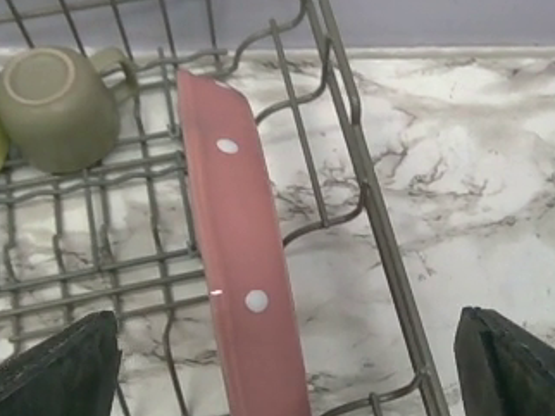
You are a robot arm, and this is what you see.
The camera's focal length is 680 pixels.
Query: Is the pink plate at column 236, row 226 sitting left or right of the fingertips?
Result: left
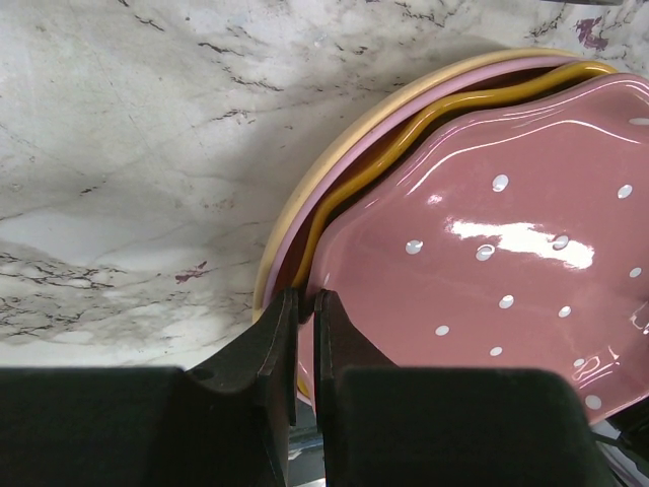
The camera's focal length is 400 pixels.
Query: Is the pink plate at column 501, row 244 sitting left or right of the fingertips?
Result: right
